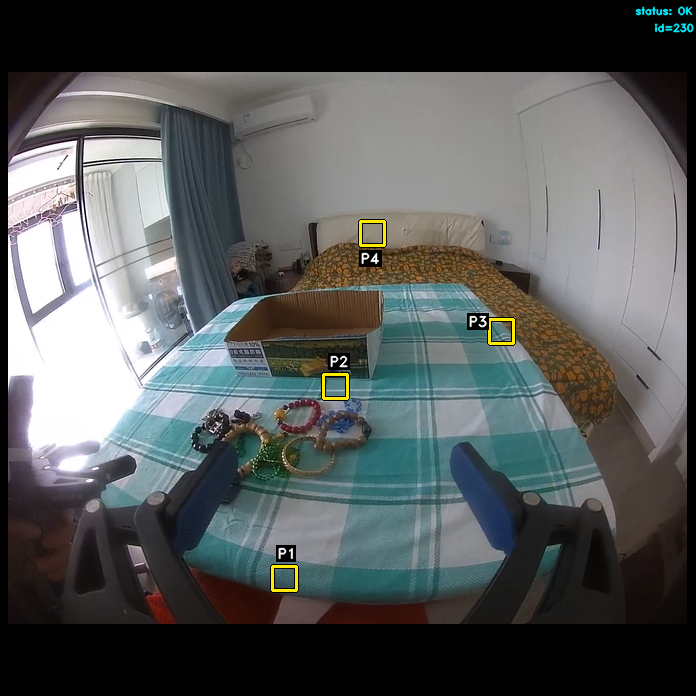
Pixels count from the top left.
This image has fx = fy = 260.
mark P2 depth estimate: 44.0cm
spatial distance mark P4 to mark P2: 221.5cm
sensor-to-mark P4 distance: 222.6cm
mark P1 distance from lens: 18.7cm
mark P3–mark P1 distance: 60.9cm
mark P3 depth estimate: 51.8cm
